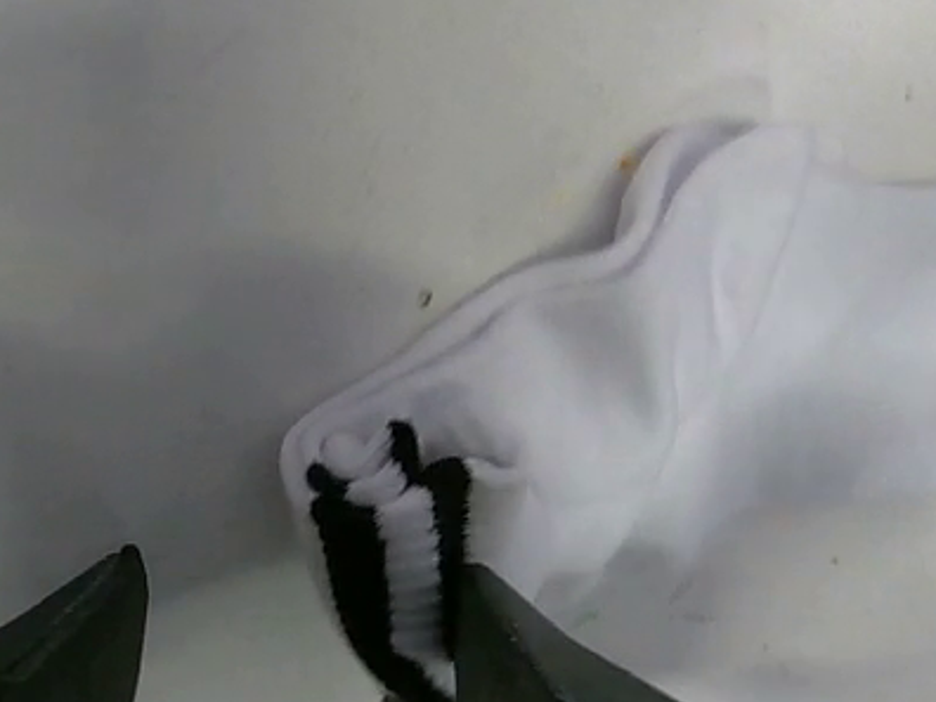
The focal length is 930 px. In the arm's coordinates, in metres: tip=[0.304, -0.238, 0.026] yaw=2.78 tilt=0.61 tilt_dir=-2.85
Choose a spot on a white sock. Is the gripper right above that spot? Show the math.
White sock: at (793, 332)
Where the gripper would land: (252, 524)
Gap right in the image: about 0.127 m
Gap up in the image: about 0.016 m
Image right, in the arm's axes = (cos(yaw), sin(yaw)) = (cos(2.78), sin(2.78)) = (-0.935, 0.354)
Image up, in the arm's axes = (-sin(yaw), cos(yaw)) = (-0.354, -0.935)
Move = gap right * image right + gap up * image up = 0.127 * (-0.935, 0.354) + 0.016 * (-0.354, -0.935) = (-0.124, 0.030) m
Target = tip + move = (0.304, -0.238) + (-0.124, 0.030) = (0.180, -0.208) m
Length of the move = sqrt((-0.124)^2 + 0.030^2) = 0.128 m
Lined up (within 0.02 m)? 0.128 >= 0.02, so no
